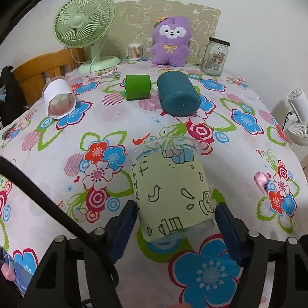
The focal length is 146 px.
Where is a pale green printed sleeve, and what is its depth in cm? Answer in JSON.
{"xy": [171, 187], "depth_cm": 10.0}
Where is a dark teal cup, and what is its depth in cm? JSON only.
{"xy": [178, 94], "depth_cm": 21.1}
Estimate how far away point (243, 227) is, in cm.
8.0
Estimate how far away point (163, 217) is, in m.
0.09
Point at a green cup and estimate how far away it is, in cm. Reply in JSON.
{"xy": [137, 86], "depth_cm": 23.7}
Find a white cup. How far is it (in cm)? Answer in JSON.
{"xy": [58, 99], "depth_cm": 18.6}
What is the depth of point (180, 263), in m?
0.12
